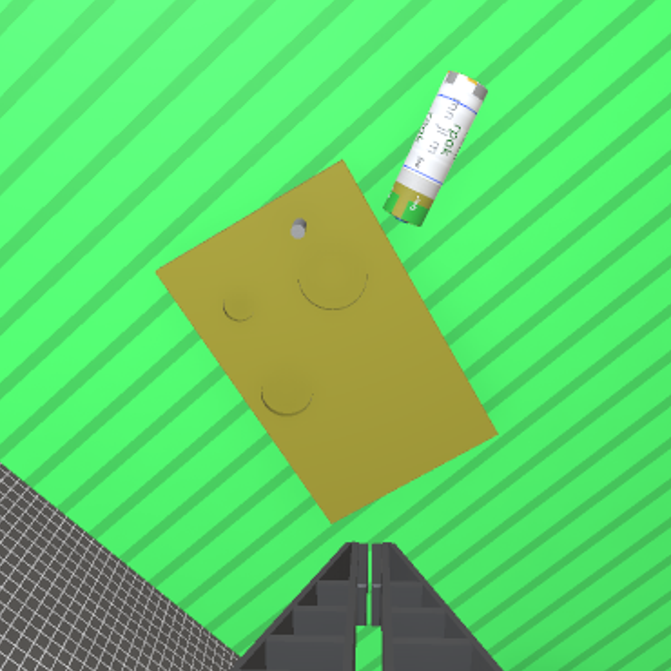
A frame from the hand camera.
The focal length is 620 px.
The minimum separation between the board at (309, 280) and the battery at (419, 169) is 0.2 inches.
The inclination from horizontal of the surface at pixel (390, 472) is 0 deg.
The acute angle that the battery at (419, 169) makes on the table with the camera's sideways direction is 65 deg.
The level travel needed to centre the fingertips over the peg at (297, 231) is 2.4 inches.
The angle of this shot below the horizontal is 72 deg.
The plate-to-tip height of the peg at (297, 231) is 0.9 inches.
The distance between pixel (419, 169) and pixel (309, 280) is 3.0 inches.
